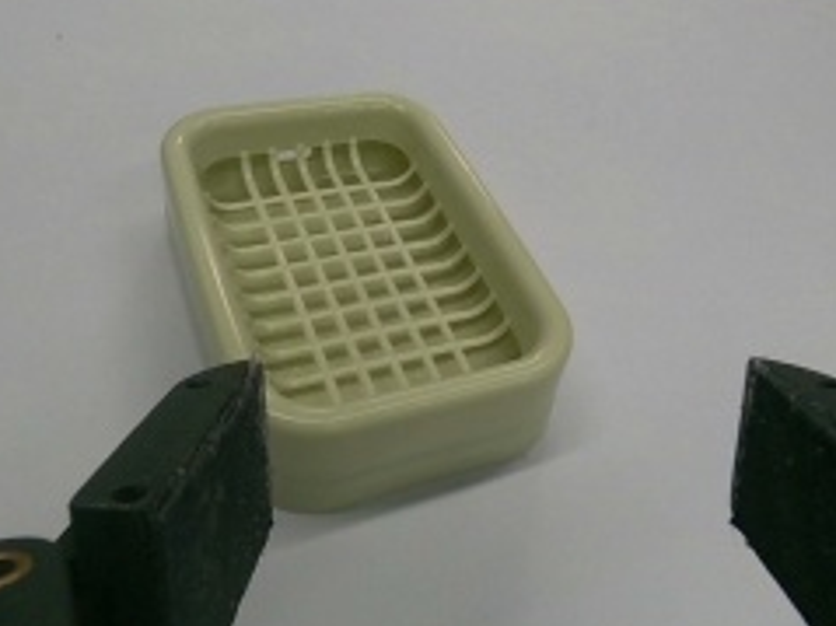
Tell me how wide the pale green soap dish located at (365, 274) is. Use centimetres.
~8.5 cm
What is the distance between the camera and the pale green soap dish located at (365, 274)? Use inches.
~8.6 in
